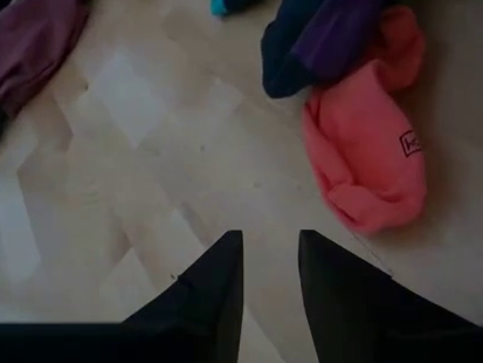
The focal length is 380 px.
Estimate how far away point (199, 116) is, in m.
0.273
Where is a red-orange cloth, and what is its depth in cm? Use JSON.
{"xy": [359, 135], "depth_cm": 17.2}
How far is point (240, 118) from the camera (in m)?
0.250
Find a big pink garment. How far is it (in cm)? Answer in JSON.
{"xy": [26, 43], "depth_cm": 43.0}
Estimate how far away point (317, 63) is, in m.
0.179
